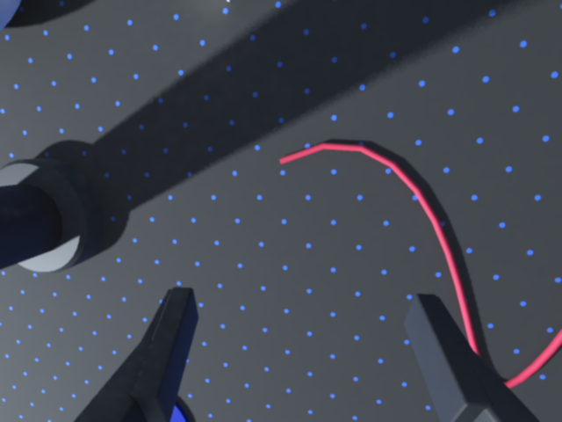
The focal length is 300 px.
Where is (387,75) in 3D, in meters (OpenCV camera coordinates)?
(0.064, -0.082, 0.182)

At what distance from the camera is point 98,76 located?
21.7 cm

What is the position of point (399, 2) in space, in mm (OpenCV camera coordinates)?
(68, -120, 174)

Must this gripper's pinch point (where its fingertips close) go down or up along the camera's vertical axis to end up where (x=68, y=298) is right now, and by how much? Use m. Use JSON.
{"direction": "down", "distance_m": 0.041}

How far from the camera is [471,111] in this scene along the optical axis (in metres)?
0.178

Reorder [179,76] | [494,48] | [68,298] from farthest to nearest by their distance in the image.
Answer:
[68,298] > [179,76] > [494,48]

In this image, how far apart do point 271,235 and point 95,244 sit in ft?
0.470

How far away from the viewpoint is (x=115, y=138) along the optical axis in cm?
22.4

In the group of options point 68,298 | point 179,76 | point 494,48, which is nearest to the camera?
point 494,48

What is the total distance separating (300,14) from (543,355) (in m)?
0.265

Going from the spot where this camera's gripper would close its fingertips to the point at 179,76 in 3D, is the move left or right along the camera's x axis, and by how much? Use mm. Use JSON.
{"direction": "left", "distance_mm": 77}

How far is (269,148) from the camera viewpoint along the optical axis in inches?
8.04

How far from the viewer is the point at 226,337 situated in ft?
0.787

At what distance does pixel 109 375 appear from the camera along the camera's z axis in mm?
271

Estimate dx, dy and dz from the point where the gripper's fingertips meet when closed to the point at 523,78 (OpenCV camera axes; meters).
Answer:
(0.128, -0.110, 0.058)

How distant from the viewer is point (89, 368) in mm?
274

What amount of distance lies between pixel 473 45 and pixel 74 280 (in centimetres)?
33.5

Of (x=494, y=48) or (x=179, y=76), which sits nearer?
(x=494, y=48)

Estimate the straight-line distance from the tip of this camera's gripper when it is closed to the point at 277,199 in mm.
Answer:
108

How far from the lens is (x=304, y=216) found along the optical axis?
0.685 ft

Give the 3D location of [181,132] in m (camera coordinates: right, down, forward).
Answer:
(-0.071, -0.056, 0.214)

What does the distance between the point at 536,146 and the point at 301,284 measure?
0.167 metres

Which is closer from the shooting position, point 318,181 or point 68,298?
point 318,181

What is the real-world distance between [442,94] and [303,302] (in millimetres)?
163

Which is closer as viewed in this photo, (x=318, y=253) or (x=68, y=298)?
(x=318, y=253)

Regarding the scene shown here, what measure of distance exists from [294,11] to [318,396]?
271 millimetres

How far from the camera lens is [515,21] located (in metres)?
0.165
